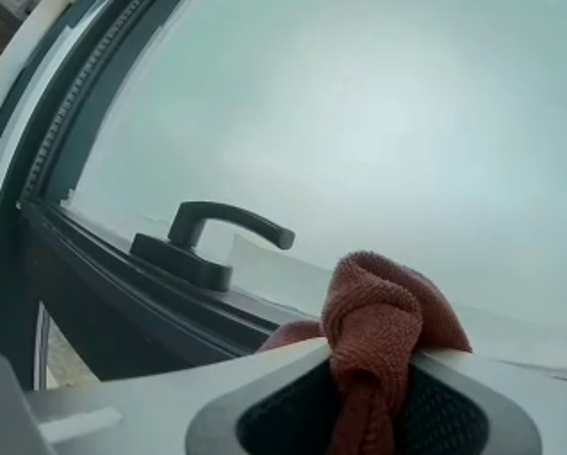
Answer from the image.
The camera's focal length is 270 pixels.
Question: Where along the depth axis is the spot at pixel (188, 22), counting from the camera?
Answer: 18.1in

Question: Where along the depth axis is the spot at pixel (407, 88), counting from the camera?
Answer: 8.3in

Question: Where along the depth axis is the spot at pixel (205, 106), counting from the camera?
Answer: 13.2in

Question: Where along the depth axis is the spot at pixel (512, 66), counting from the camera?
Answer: 6.5in

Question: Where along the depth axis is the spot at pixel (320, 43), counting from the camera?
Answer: 10.9in

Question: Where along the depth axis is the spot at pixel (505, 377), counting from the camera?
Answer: 2.2in

